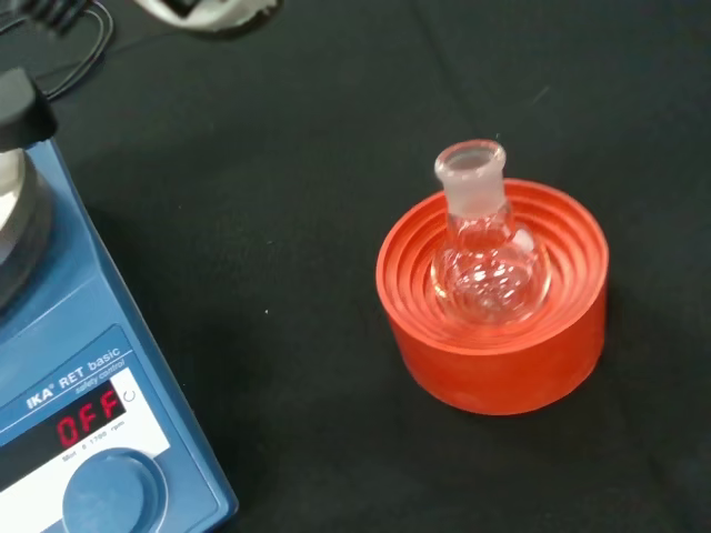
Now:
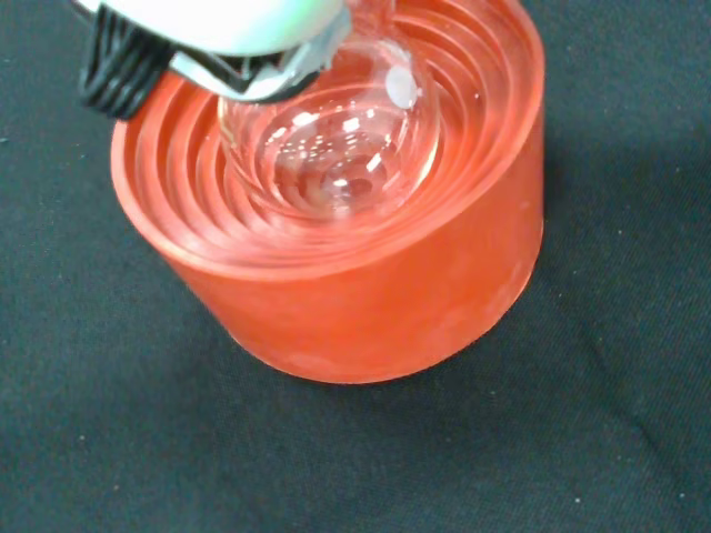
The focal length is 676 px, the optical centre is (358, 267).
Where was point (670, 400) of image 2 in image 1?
[667, 444]
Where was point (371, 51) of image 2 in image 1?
[519, 241]
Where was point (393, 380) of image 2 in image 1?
[511, 416]
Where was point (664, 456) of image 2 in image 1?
[660, 473]
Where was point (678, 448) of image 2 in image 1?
[668, 469]
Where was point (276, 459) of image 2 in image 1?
[442, 450]
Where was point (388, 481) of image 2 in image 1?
[506, 469]
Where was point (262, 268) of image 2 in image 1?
[459, 347]
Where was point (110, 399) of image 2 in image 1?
[347, 407]
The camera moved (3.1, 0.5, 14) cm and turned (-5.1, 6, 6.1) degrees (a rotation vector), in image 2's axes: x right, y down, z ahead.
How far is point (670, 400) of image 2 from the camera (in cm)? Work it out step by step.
Match in image 1: (667, 444)
Lens distortion: small
Corrected for the turn = (667, 444) rotated by (5.1, -6, -6.1) degrees = (594, 347)
Parallax in x = 594 - 670 = -76 px
Pixels from centre = 594 - 358 = 236 px
Depth = (focal length × move right - pixels from centre × move ahead) / parallax = (676 × 3.1 - 236 × 14) / (-76) = (2095.6 - 3304) / (-76) = -1208.4 / (-76) = 15.9 cm
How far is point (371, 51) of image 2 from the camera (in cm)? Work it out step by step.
Match in image 1: (519, 241)
Lens distortion: small
Corrected for the turn = (519, 241) rotated by (5.1, -6, -6.1) degrees = (440, 168)
Parallax in y = 168 - 51 = 117 px
Pixels from centre = 168 - 267 = -99 px
Depth = (focal length × move down - pixels from centre × move ahead) / parallax = (676 × 0.5 - (-99) × 14) / 117 = (338 - (-1386)) / 117 = 1724 / 117 = 14.7 cm
